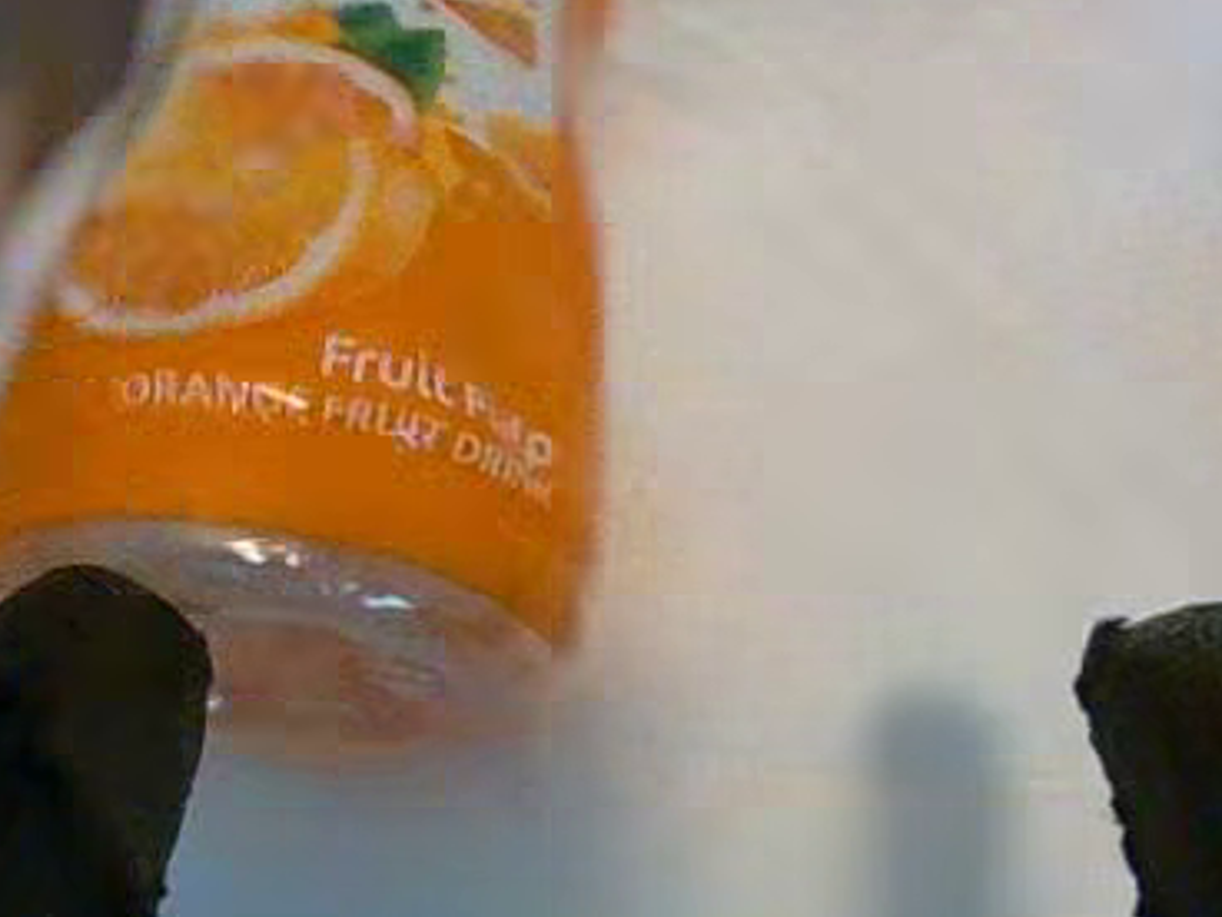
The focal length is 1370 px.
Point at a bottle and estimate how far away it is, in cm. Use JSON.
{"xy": [303, 400], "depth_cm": 12.0}
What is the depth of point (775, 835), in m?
0.156
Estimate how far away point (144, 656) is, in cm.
9.3
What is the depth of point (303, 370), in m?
0.121
